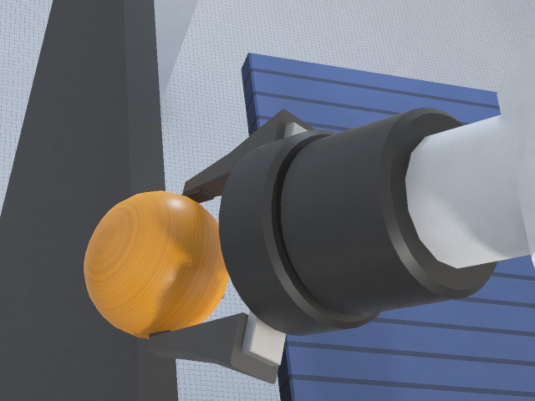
Give an estimate of the distance between the spot at pixel (84, 179) and the spot at pixel (466, 341). [centimetres] Roughly is fine.

40

How far away from the viewer does the spot at pixel (223, 302) sit in centimetres? Roughly is fine.

195

How far away does the spot at pixel (480, 31) sit from the point where this was shot in centimetres? Roughly is fine.

261

camera to the spot at pixel (260, 258) distance pls
[centimetres] Roughly is fine.

47

i need the depth for the spot at pixel (84, 179)
[centimetres] Roughly is fine.

84

The spot at pixel (188, 230) is how far from the camera in centimetres? Roughly is fine.

55

If I'm looking through this camera, how far away is the spot at pixel (466, 341) in centimetres? Roughly is fine.

106

